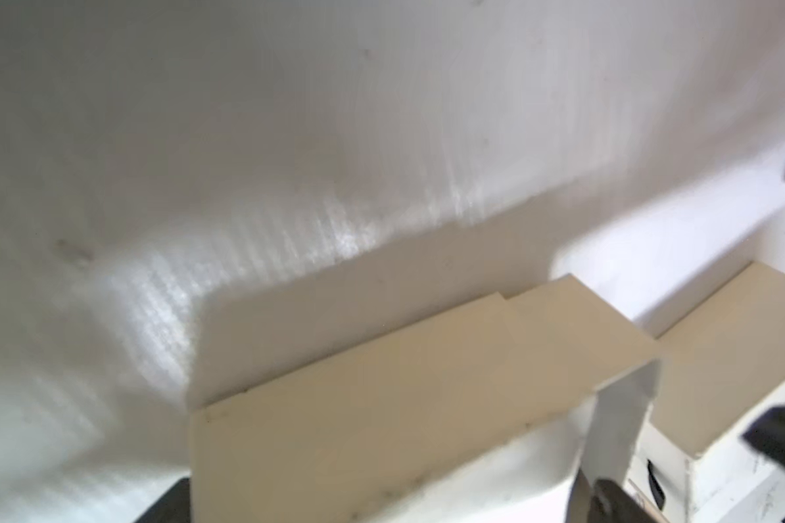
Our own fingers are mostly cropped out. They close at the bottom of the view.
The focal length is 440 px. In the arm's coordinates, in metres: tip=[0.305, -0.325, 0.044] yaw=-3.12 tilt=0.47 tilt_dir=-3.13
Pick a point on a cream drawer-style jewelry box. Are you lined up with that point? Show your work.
Cream drawer-style jewelry box: at (371, 440)
Going straight down, the gripper lands at: (395, 498)
Gap right in the image ≈ -0.005 m
Gap up in the image ≈ 0.017 m
Image right, in the arm's axes = (cos(yaw), sin(yaw)) = (cos(-3.12), sin(-3.12)) = (-1.000, -0.022)
Image up, in the arm's axes = (-sin(yaw), cos(yaw)) = (0.022, -1.000)
Move = gap right × image right + gap up × image up = -0.005 × (-1.000, -0.022) + 0.017 × (0.022, -1.000) = (0.005, -0.017) m
Goal = tip + move = (0.305, -0.325) + (0.005, -0.017) = (0.310, -0.342) m
Length of the move = √(0.005² + (-0.017)²) = 0.018 m
Lined up (within 0.02 m)? 0.018 < 0.02, so yes
